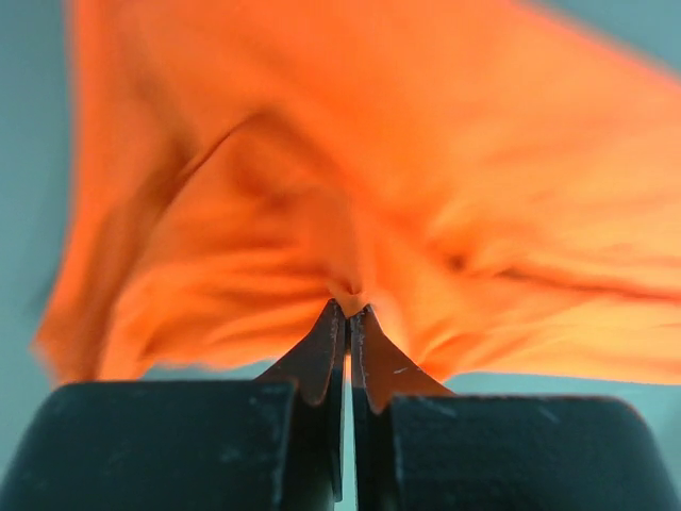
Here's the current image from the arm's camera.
[request] Quick one: lateral offset from the jaws to the orange cloth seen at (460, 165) in inches? Reply in plain English.
[reply] Looks like 2.2 inches to the right.
[request] After going 3 inches forward, am I still short of the orange cloth? True or false?
[reply] True.
